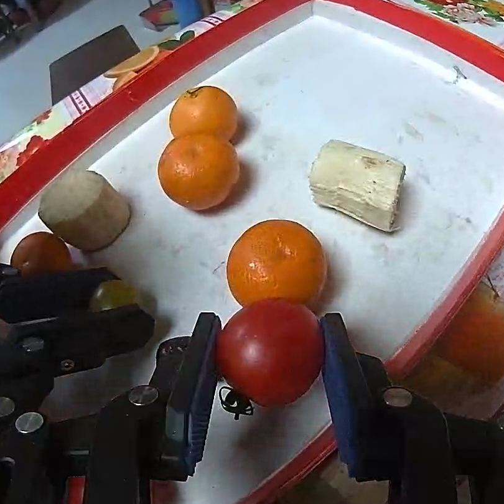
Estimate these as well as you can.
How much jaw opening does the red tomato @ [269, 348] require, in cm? about 3.0cm
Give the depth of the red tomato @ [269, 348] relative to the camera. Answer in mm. about 99mm
